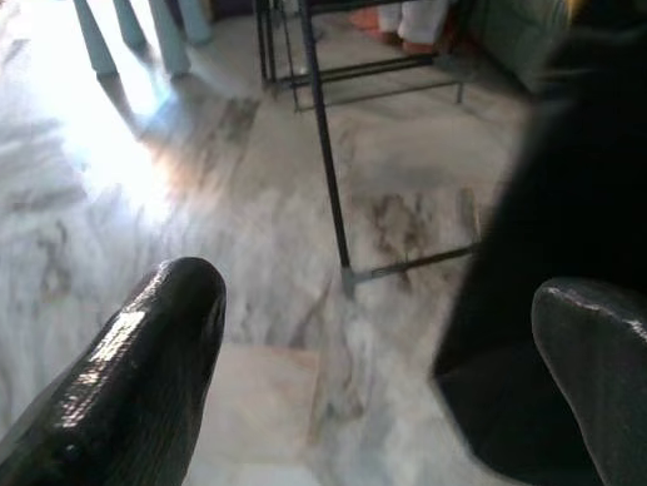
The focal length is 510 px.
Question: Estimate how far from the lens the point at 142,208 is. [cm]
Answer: ~122.8cm

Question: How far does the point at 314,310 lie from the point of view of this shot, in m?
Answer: ~0.983m

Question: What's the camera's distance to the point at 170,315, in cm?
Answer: ~7.8cm

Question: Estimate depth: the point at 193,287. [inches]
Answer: ~3.4in

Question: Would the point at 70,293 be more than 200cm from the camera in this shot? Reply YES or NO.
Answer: NO

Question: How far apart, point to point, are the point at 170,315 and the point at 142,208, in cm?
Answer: ~122.1cm

